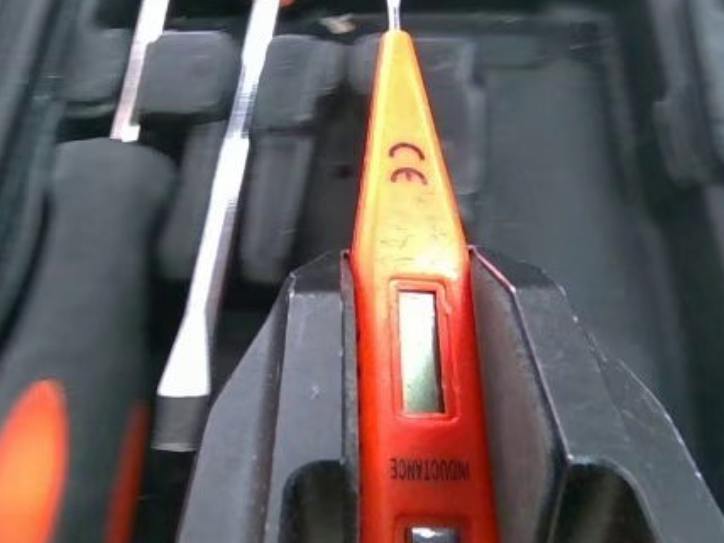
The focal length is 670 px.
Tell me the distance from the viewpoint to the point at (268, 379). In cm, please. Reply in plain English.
In this image, the depth of the point at (268, 379) is roughly 7.1 centimetres.

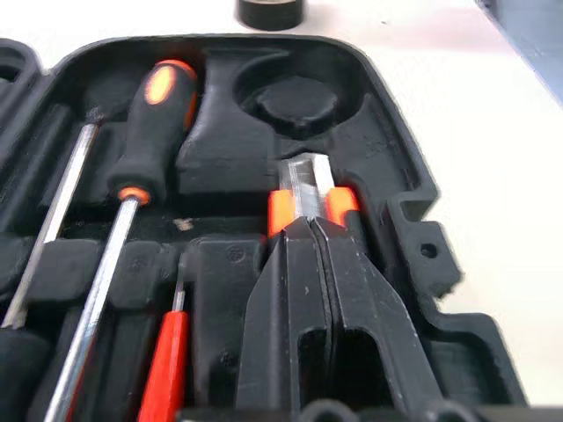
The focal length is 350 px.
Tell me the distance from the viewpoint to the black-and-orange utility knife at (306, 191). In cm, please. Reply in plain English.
In this image, the depth of the black-and-orange utility knife at (306, 191) is roughly 11.9 centimetres.

